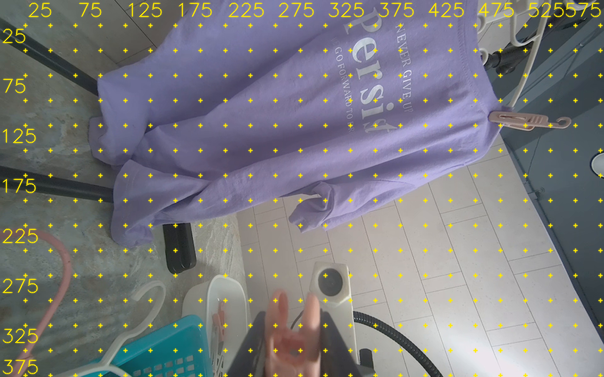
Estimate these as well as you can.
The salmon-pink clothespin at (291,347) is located 2 centimetres from the end effector's fingertips.
